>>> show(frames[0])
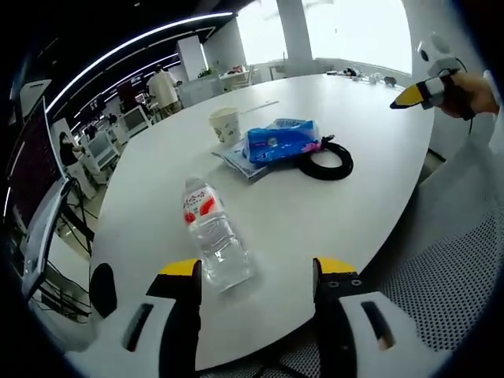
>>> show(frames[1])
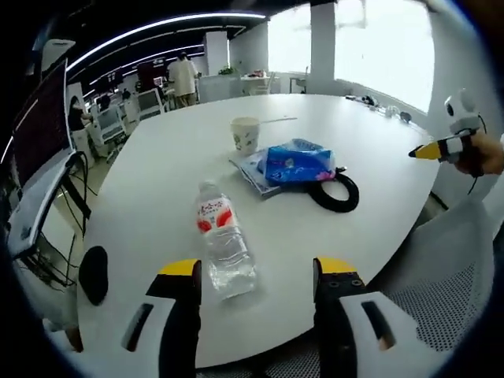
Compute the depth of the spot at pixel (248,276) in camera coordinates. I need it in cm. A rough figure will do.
16 cm

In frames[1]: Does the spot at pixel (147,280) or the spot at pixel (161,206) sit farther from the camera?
the spot at pixel (161,206)

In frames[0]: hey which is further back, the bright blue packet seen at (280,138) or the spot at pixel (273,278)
the bright blue packet seen at (280,138)

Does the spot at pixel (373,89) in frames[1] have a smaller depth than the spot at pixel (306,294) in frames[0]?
no

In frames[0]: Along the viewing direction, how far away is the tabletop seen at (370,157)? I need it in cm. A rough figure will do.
27 cm

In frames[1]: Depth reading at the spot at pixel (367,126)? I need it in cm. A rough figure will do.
65 cm

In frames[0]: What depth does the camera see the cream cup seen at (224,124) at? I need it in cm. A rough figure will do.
35 cm

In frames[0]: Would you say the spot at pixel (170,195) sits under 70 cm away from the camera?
yes

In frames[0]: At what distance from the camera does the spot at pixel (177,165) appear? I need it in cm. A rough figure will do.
38 cm

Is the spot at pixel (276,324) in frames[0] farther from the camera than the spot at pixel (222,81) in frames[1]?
no

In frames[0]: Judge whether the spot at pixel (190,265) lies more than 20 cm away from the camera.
no

